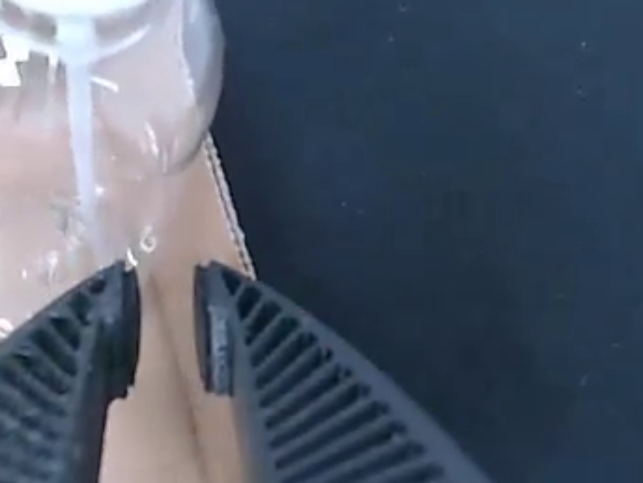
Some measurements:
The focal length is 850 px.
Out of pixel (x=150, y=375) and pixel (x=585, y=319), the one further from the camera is pixel (x=585, y=319).
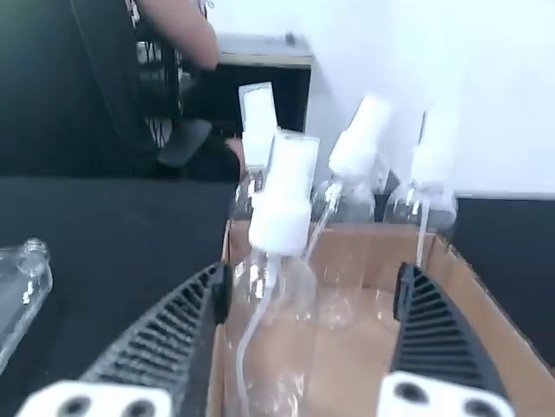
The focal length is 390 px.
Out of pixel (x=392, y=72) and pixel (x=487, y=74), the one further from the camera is pixel (x=392, y=72).
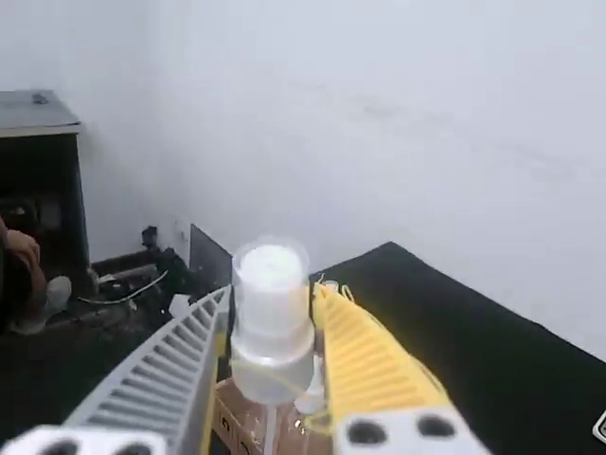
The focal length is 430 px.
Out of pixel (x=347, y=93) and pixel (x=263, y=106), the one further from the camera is pixel (x=263, y=106).
